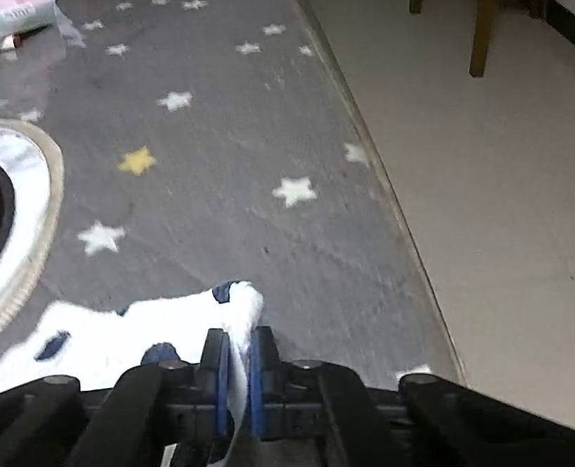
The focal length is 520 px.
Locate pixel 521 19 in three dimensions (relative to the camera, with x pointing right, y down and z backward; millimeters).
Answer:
(1301, -1138, -2478)

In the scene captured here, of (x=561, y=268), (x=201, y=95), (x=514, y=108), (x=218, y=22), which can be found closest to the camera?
(x=201, y=95)

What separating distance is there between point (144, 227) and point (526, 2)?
3.04 m

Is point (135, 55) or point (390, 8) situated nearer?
point (135, 55)

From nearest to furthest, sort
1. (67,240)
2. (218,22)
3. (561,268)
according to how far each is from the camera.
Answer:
(67,240), (218,22), (561,268)

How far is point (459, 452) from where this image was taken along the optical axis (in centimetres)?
6.5

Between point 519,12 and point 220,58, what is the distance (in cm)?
275.0

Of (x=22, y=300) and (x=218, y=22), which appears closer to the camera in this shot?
(x=22, y=300)

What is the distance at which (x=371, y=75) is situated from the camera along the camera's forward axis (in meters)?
1.92

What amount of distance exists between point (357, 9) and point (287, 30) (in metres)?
2.23

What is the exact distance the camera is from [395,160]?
151.8cm

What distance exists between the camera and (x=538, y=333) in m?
1.05

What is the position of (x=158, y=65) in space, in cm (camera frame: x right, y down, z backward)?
(-11.4, -15.1, -44.3)

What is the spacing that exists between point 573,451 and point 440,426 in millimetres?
21

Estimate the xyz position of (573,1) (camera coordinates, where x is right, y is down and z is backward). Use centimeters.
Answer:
(147.1, -113.3, -216.7)

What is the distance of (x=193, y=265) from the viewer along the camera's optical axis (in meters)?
0.26

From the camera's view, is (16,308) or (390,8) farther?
(390,8)

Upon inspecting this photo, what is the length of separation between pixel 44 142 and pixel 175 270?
178mm

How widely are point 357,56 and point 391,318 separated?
1.98 m

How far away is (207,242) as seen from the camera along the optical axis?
275mm

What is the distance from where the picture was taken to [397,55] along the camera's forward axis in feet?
6.76

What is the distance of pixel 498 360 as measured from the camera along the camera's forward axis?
1.01 metres

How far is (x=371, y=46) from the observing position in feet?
6.99
